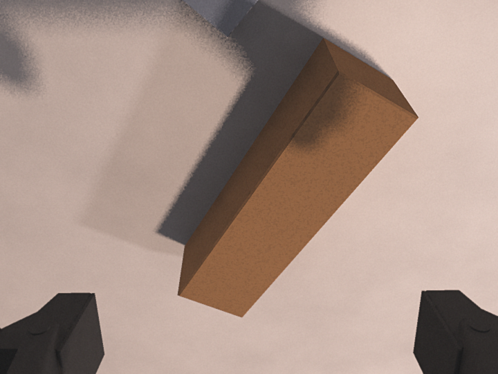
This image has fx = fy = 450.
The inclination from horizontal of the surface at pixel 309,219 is 0 degrees.
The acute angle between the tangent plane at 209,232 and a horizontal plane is 90 degrees.
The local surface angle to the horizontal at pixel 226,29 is 1 degree.
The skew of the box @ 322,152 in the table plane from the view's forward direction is 31 degrees.
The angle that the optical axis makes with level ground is 54 degrees.
